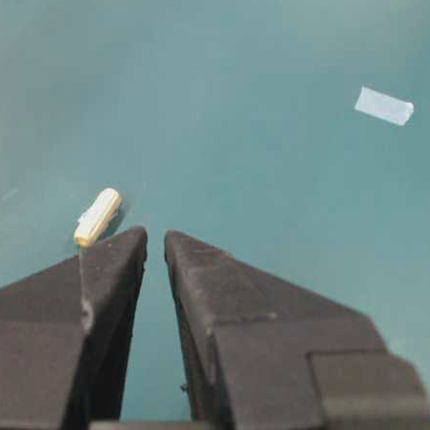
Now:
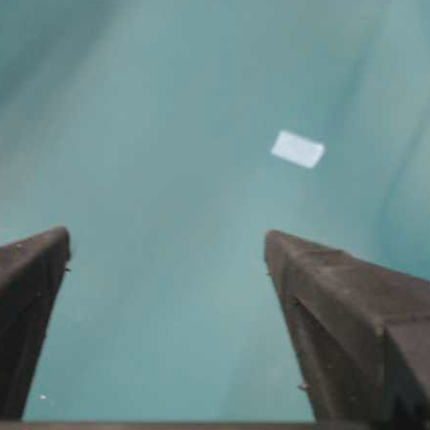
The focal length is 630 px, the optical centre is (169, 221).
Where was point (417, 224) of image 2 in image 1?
out of view
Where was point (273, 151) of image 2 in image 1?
[358, 108]
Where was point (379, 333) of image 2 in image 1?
on the gripper
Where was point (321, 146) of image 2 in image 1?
[410, 104]
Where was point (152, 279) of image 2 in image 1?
[226, 239]
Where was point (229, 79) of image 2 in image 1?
[297, 35]
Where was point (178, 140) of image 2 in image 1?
[246, 92]
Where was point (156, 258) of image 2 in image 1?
[229, 216]
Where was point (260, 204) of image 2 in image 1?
[348, 161]
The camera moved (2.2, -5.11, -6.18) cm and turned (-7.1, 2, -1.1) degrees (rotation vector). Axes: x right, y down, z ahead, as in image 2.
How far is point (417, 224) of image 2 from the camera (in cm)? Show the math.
Same point in image 1: out of view, so can't triangulate
Depth ≈ 35.8 cm
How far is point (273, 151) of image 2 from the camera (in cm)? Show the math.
Same point in image 1: (358, 108)
Lens distortion: small
With the camera's turn undone = (358, 108) rotated by (7.1, -2, 1.1) degrees = (342, 30)
Parallax in y = 30 − 151 = -121 px
Pixels from centre = 30 − 221 = -191 px
Depth = (focal length × move down − pixels from centre × move ahead) / parallax = (630 × (-5.11) − (-191) × (-6.18)) / (-121) = (-3219.3 − 1180.38) / (-121) = -4399.68 / (-121) = 36.4 cm
